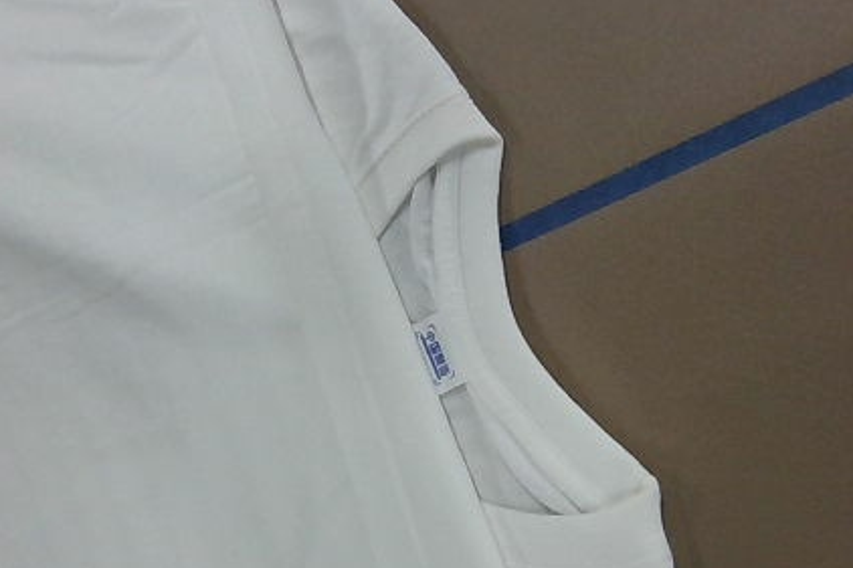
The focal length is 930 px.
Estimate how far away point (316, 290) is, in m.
0.389
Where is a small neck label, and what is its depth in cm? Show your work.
Location: (433, 346)
Endpoints: (423, 321), (450, 388)
Size in pixels = sqrt((450 - 423)^2 + (388 - 321)^2) = 72 px
Actual size ≈ 2.9 cm
Depth = focal length * actual size / size in pixels = 930 * 2.9 / 72 = 37.5 cm
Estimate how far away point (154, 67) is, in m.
0.430
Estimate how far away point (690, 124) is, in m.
0.340
